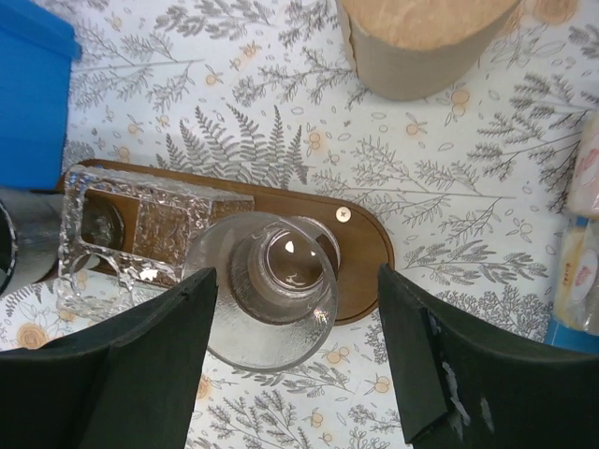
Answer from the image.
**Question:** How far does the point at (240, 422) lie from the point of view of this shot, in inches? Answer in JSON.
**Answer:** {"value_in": 13.6}

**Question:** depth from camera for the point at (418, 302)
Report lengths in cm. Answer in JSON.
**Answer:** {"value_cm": 10.4}

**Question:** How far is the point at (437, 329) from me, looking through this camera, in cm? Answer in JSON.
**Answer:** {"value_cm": 8.7}

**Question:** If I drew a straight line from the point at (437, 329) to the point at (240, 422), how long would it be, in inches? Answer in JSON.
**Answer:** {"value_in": 12.4}

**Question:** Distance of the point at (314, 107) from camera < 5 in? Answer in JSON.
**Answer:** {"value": false}

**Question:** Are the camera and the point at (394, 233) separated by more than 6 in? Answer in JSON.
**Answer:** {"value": true}

